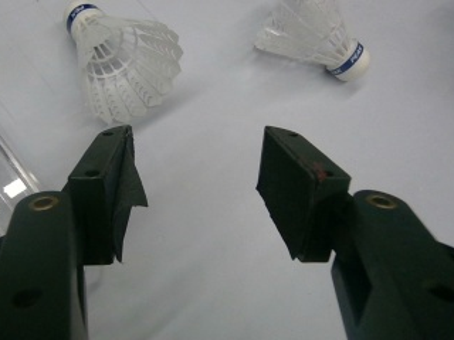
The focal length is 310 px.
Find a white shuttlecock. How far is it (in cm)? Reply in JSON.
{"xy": [302, 33], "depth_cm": 19.3}
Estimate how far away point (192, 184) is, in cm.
18.9
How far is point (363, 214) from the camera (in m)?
0.071
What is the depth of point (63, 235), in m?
0.066
